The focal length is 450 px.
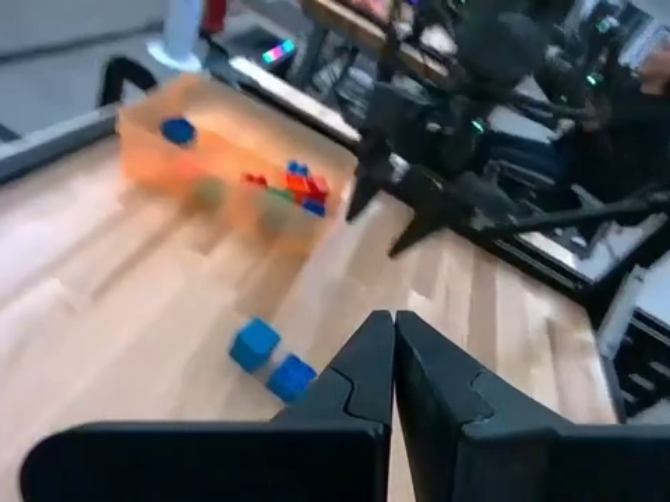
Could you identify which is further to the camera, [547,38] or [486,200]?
[486,200]

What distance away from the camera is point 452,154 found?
14.77 inches

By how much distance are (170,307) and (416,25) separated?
1.66 m

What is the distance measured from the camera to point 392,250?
405mm

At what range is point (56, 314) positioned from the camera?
362 millimetres

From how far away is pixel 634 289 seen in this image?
680mm

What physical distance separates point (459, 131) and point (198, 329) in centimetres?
28.2

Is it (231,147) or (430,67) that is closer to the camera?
(231,147)

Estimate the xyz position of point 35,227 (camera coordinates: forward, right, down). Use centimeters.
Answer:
(41.0, -26.5, -2.0)

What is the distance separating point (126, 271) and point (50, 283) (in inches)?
2.34

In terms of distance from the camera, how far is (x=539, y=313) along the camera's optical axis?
0.67 meters

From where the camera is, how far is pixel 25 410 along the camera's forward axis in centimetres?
30.6

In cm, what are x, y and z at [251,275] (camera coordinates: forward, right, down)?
(48.1, -8.7, 2.6)

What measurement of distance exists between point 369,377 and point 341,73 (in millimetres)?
3066

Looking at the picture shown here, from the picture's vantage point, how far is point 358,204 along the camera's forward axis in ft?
1.44

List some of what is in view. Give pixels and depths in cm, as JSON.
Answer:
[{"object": "person", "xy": [666, 84], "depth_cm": 164.9}]

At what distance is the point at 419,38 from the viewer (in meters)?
1.72

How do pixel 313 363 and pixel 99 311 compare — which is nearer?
pixel 99 311
